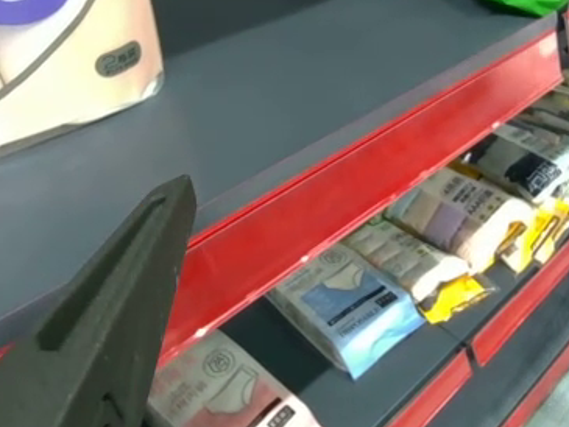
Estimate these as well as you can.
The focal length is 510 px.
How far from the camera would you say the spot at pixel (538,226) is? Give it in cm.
68 cm
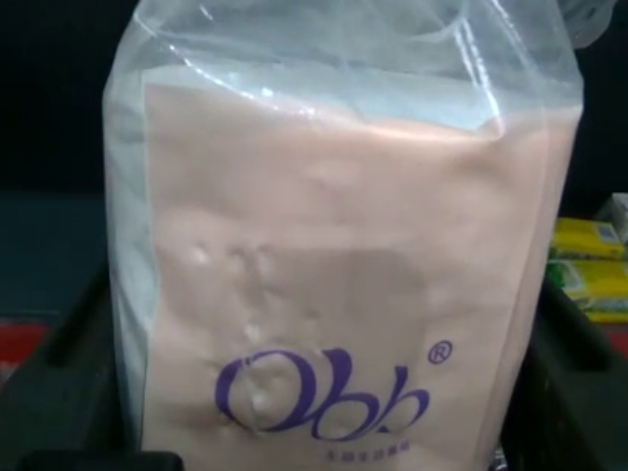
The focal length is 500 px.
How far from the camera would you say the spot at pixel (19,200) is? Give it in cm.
45 cm
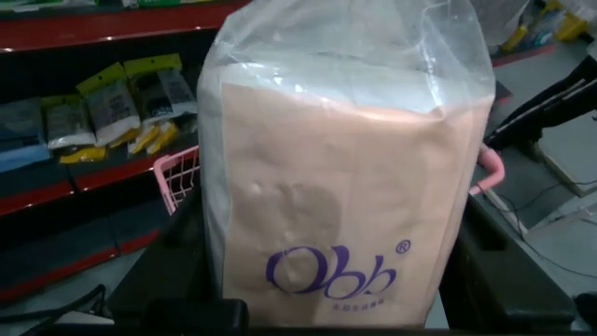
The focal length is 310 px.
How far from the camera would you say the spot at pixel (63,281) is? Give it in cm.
103 cm
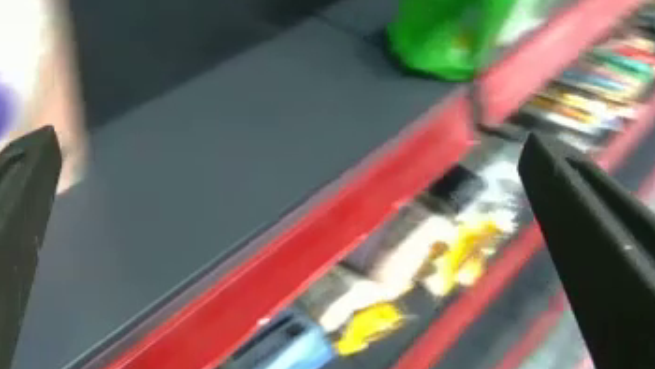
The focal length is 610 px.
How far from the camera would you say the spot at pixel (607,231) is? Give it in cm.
11 cm
